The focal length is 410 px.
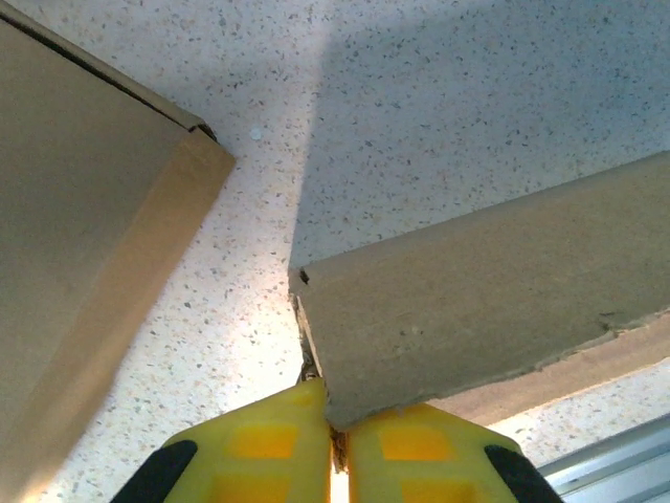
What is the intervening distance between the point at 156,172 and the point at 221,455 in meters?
0.17

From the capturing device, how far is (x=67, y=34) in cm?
24.2

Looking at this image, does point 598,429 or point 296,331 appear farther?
point 598,429

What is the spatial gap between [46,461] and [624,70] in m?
0.45

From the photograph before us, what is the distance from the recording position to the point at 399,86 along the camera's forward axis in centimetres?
26.6

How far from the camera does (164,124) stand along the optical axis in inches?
7.88

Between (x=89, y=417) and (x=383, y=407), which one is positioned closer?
(x=383, y=407)

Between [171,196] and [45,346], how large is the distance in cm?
9.5

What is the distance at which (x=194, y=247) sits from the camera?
257 mm

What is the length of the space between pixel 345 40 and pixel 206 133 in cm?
11.2

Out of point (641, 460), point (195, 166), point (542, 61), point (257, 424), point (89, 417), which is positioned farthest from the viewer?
point (641, 460)

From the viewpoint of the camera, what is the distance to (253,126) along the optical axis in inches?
10.12

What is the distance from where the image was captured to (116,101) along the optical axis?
0.20m

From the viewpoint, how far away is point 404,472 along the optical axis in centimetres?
6.1

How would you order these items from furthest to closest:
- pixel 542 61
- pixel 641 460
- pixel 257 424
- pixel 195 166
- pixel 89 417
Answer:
pixel 641 460
pixel 542 61
pixel 89 417
pixel 195 166
pixel 257 424

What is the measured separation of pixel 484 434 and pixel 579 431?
0.957 feet

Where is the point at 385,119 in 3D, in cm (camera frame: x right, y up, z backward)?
(3.3, 8.6, -26.6)

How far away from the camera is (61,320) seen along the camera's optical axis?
0.20 metres

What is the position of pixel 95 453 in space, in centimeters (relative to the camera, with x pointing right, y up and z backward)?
(-15.2, -12.9, -25.7)

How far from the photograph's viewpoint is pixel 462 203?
27.5 centimetres

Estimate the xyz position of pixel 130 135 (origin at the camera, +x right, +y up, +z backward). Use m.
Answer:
(-0.100, 0.056, -0.198)

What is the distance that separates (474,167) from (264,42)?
0.522 feet

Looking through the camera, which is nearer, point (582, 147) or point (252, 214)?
point (252, 214)
